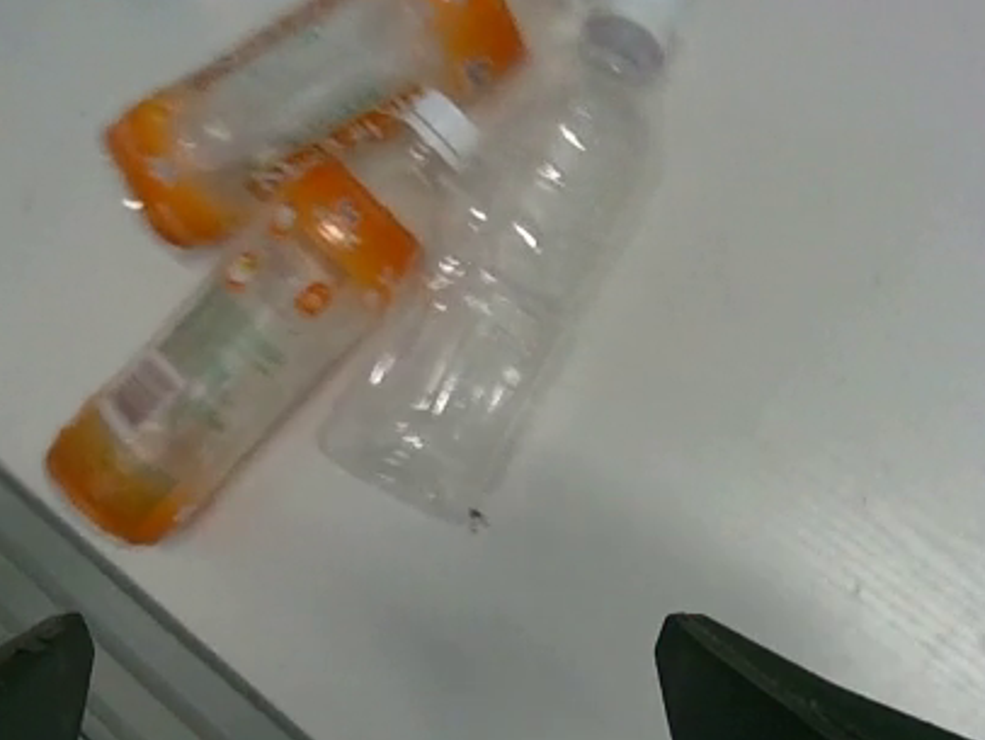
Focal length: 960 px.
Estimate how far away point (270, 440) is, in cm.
41.9
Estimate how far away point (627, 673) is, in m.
0.351
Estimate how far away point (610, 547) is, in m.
0.358
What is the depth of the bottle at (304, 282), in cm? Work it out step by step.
Actual span ≈ 21.4 cm
Edges: (87, 517), (460, 115)
Span in the image = √((460 − 87)² + (517 − 115)²) = 548 px
Distance from the camera = focal length × actual span ÷ span in the image = 960 × 21.4 ÷ 548 = 37.5 cm
